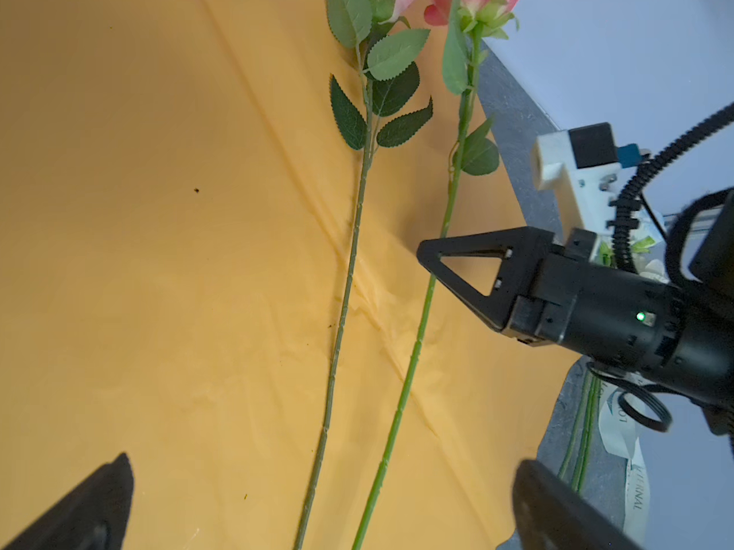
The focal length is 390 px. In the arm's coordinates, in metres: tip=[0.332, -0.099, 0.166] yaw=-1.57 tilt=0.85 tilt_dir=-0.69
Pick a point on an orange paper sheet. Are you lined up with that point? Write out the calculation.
Orange paper sheet: pixel (58, 168)
Spot straight below the gripper: (146, 400)
Offset right in the picture ≈ -0.051 m
Offset up in the picture ≈ 0.114 m
Picture right, in the arm's axes = (cos(yaw), sin(yaw)) = (cos(-1.57), sin(-1.57)) = (0.001, -1.000)
Picture up, in the arm's axes = (-sin(yaw), cos(yaw)) = (1.000, 0.001)
Move = offset right × picture right + offset up × picture up = -0.051 × (0.001, -1.000) + 0.114 × (1.000, 0.001) = (0.114, 0.051) m
Goal = tip + move = (0.332, -0.099) + (0.114, 0.051) = (0.446, -0.048) m
Length of the move = √(0.114² + 0.051²) = 0.125 m
Lined up (within 0.02 m)? 0.125 ≥ 0.02, so no
